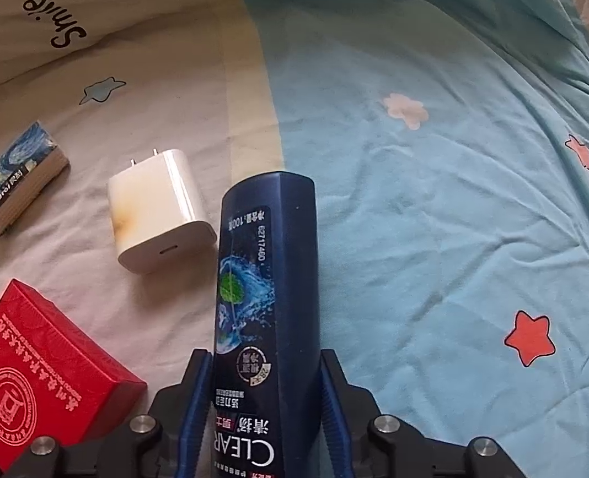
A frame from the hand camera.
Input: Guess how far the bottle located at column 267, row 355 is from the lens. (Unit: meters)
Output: It's 0.096 m away.
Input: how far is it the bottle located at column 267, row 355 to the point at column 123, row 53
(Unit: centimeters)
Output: Estimated: 24.9 cm.
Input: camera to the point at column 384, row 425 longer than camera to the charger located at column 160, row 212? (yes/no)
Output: No
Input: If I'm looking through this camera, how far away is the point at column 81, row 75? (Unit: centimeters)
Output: It's about 20.4 cm away.
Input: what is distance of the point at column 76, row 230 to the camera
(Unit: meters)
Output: The depth is 0.149 m.
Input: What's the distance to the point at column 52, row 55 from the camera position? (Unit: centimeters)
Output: I'd estimate 20.1 cm.
